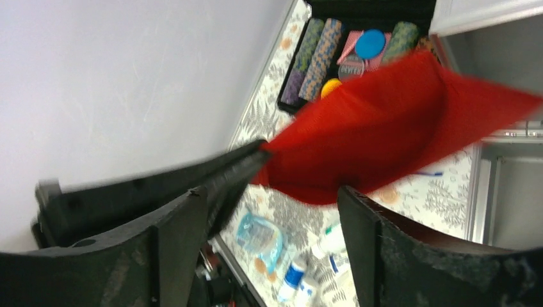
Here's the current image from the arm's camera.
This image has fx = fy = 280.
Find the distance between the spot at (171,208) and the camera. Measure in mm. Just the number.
107
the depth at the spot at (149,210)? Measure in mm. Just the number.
157
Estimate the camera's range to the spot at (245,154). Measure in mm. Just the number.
178
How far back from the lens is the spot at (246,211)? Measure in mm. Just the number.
678
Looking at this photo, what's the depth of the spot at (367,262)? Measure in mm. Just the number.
103
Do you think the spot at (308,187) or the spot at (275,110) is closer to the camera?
spot at (308,187)
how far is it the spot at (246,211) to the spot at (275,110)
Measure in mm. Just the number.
254
